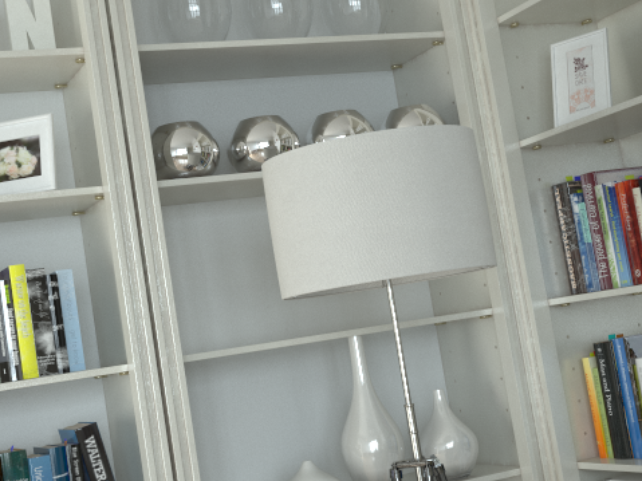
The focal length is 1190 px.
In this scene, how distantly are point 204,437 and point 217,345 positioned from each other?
0.79 feet

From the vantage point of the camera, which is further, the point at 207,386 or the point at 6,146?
the point at 207,386

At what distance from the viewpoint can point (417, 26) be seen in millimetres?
3289

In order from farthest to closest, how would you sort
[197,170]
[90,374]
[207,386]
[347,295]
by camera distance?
1. [347,295]
2. [207,386]
3. [197,170]
4. [90,374]

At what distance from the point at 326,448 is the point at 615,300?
2.79 feet

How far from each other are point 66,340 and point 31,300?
120 millimetres

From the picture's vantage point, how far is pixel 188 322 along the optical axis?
121 inches

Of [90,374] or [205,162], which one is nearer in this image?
[90,374]

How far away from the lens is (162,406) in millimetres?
2654

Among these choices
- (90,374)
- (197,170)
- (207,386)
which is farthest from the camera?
(207,386)

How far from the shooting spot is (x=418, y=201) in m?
2.16

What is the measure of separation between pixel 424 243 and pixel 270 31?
1.12 metres

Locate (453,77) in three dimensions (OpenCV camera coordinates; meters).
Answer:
(0.34, -0.43, 3.11)

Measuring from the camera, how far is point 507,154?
304cm

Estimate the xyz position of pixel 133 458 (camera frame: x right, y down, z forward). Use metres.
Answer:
(-0.44, 0.51, 2.77)

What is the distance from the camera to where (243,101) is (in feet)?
10.6

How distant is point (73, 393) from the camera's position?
292 centimetres

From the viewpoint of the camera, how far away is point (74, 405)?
292 cm

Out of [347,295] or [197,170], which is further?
[347,295]

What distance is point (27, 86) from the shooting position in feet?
9.58

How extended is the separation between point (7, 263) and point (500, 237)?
1.24 meters

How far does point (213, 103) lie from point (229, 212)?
0.98 feet

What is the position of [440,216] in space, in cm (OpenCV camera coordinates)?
(22, -4, 218)
